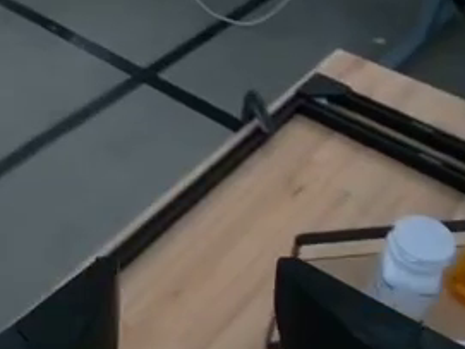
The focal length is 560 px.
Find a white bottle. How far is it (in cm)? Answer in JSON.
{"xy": [419, 248], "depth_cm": 35.8}
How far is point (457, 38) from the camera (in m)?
2.490
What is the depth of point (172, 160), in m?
1.980
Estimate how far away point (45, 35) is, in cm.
256.6
